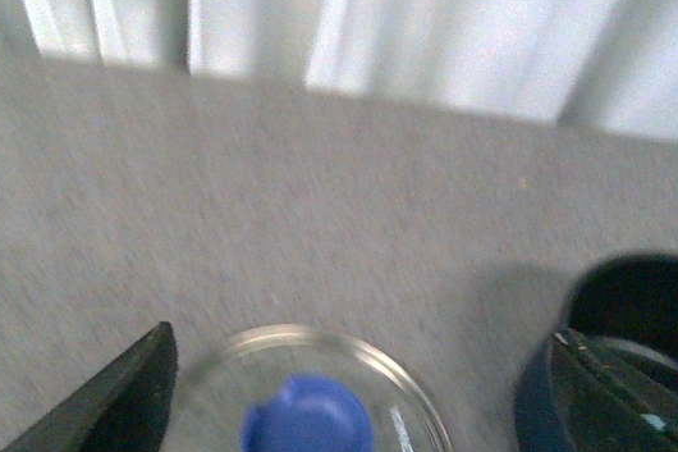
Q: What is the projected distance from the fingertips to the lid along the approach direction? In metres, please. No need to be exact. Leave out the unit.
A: 0.08
